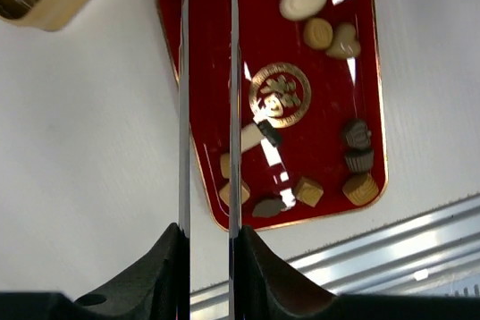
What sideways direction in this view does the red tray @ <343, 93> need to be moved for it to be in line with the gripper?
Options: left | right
left
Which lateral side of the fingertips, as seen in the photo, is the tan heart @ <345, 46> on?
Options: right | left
right
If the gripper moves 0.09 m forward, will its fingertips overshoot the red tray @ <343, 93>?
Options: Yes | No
No
